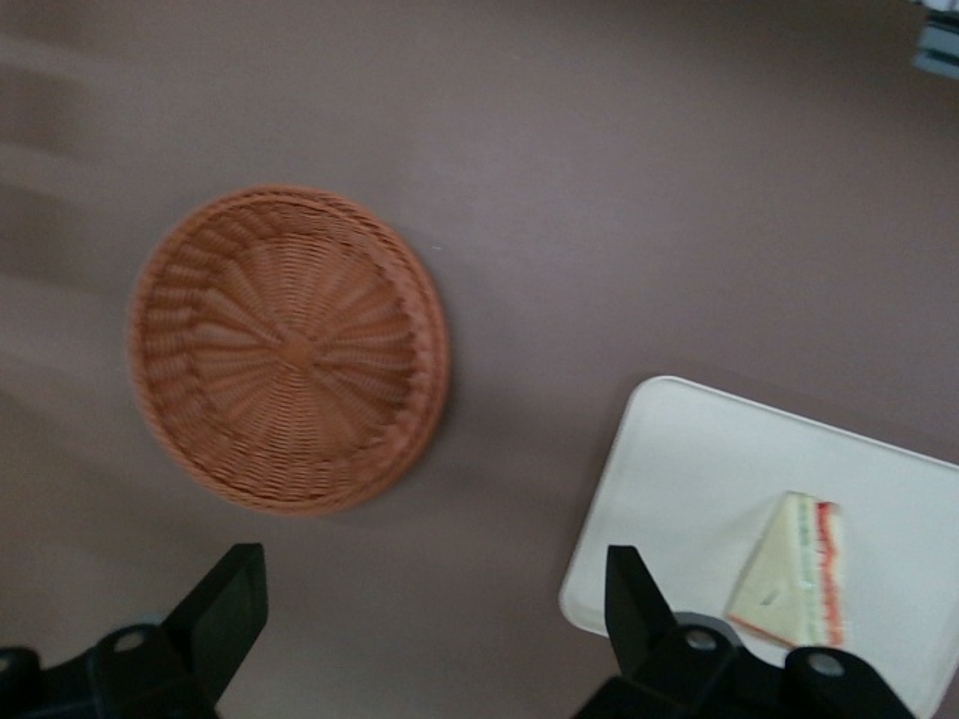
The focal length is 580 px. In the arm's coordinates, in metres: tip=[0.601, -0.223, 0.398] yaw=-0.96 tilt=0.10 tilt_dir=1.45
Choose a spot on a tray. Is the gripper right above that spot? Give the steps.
Tray: at (675, 480)
Going straight down, the gripper lands at: (499, 381)
Gap right in the image: about 0.167 m
Gap up in the image: about -0.095 m
Image right, in the arm's axes = (cos(yaw), sin(yaw)) = (cos(-0.96), sin(-0.96)) = (0.574, -0.819)
Image up, in the arm's axes = (-sin(yaw), cos(yaw)) = (0.819, 0.574)
Move = gap right * image right + gap up * image up = 0.167 * (0.574, -0.819) + (-0.095) * (0.819, 0.574) = (0.018, -0.191) m
Target = tip + move = (0.601, -0.223) + (0.018, -0.191) = (0.619, -0.414) m
Length of the move = sqrt(0.018^2 + (-0.191)^2) = 0.192 m
Lined up (within 0.02 m)? 0.192 >= 0.02, so no
